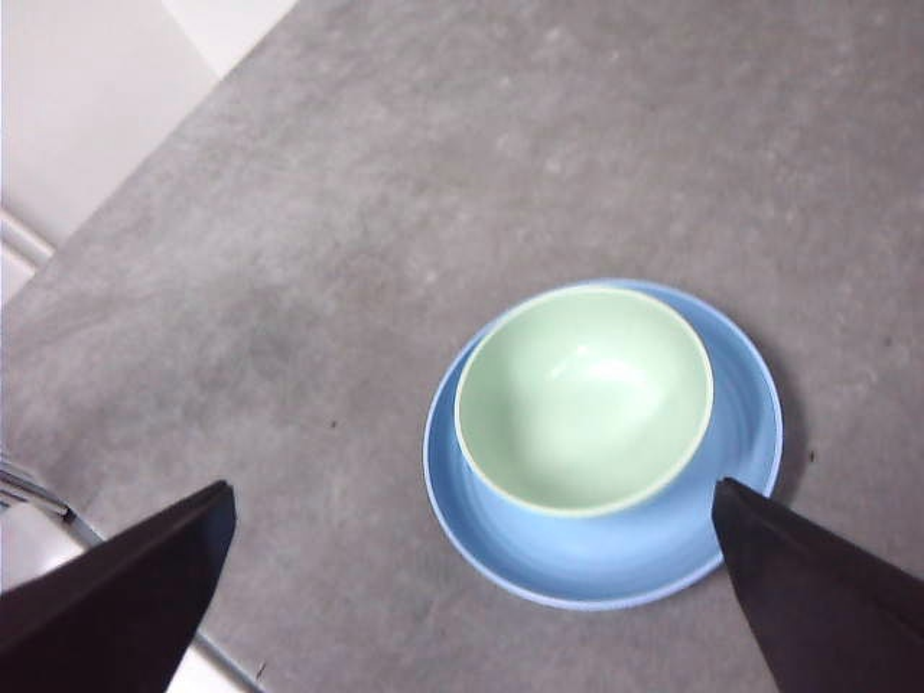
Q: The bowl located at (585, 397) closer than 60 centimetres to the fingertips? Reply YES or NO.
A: YES
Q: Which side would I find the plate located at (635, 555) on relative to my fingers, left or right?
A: right
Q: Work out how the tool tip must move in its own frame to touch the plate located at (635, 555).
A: 8.4 centimetres right / 15.4 centimetres down / 17.4 centimetres forward
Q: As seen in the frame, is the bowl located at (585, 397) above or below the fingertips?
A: above
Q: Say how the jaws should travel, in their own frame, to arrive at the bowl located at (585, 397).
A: 6.8 centimetres right / 10.3 centimetres down / 25.6 centimetres forward
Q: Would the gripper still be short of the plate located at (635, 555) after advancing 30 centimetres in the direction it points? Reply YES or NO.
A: NO
